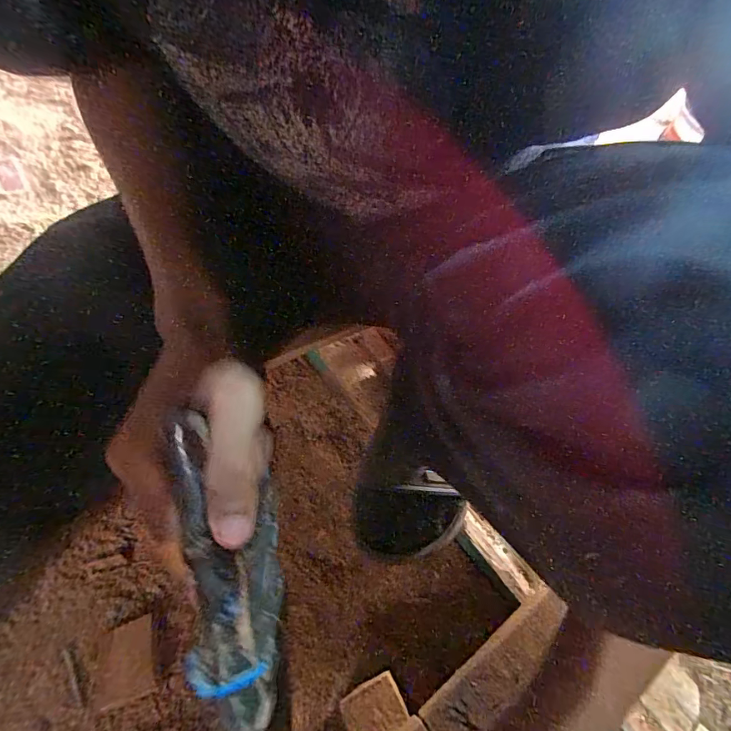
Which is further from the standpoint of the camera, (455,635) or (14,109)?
(14,109)

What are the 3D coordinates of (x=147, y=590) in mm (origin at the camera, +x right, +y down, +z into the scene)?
(-207, 221, 448)

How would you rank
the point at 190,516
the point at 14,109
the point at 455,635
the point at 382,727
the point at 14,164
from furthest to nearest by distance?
the point at 14,109 > the point at 14,164 > the point at 455,635 > the point at 382,727 > the point at 190,516

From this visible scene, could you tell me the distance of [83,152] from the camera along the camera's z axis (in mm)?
842

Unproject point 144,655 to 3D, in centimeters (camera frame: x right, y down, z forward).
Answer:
(-19.6, 26.6, 41.9)

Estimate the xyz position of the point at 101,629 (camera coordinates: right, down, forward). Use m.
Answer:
(-0.239, 0.246, 0.429)

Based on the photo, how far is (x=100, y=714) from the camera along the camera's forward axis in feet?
1.303

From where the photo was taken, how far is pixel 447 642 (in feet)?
1.325

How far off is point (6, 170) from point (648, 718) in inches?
45.14

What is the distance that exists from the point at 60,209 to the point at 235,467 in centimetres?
78.3

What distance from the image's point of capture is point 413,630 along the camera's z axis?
1.376 ft

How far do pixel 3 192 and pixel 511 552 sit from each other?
930mm

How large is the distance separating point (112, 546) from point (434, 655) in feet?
1.085

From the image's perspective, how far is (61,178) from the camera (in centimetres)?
80.8

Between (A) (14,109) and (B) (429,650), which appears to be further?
(A) (14,109)

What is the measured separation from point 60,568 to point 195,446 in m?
0.367

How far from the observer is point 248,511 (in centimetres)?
19.2

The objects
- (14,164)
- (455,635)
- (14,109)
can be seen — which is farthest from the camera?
(14,109)

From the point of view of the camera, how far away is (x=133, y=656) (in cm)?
42.0

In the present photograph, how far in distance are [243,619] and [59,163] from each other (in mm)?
910

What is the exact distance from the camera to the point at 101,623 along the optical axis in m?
0.432

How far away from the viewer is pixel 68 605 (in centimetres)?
43.6

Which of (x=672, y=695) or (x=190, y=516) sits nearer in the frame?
(x=190, y=516)
